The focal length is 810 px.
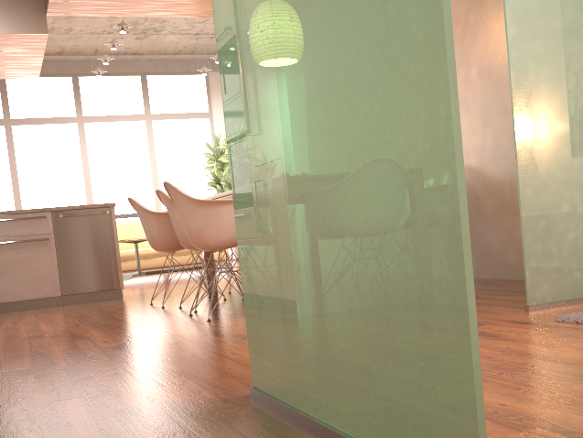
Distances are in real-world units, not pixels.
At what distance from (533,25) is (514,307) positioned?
1361 mm

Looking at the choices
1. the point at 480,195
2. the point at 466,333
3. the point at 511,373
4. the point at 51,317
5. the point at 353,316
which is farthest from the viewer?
the point at 51,317

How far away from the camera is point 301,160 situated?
189 centimetres

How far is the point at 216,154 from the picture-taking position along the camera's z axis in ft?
41.6

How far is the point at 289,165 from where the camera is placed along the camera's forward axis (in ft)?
6.48

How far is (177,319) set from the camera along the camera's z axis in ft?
16.9

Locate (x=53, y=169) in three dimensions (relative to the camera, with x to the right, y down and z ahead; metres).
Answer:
(-3.55, -0.73, 12.49)

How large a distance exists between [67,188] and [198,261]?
105 inches

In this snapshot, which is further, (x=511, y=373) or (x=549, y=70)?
(x=549, y=70)

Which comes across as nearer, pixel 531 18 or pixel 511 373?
pixel 511 373

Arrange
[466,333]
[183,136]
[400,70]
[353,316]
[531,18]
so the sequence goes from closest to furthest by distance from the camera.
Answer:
[466,333]
[400,70]
[353,316]
[531,18]
[183,136]

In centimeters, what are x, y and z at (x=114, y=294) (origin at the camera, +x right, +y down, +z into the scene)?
(-165, 71, 767)

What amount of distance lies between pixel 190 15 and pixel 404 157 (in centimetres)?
763

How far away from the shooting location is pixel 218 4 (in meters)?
2.43

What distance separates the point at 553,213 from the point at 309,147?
2335 mm

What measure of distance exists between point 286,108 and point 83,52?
36.9ft

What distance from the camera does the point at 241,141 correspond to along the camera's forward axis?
234 centimetres

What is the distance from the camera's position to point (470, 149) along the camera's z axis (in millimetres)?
5958

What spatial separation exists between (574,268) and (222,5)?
2.31m

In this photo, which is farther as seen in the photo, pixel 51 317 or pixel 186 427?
pixel 51 317

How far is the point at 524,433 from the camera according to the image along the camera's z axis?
1.72m

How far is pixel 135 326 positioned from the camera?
495 cm

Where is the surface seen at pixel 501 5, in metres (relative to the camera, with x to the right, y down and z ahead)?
(1.41, -1.42, 5.48)
